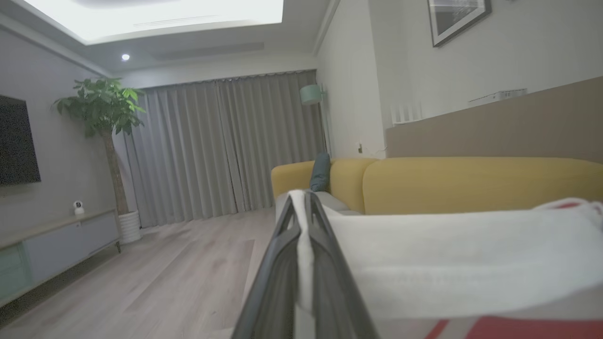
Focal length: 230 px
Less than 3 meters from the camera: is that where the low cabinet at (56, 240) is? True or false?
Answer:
True.
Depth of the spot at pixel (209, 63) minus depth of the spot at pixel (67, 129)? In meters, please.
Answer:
The spot at pixel (209, 63) is farther by 1.03 meters.
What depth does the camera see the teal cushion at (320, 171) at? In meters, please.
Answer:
2.43 meters or so.
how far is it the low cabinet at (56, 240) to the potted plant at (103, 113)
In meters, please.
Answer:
Best guess: 1.50 meters.
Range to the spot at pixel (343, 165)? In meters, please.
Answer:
Somewhere near 2.05 meters.
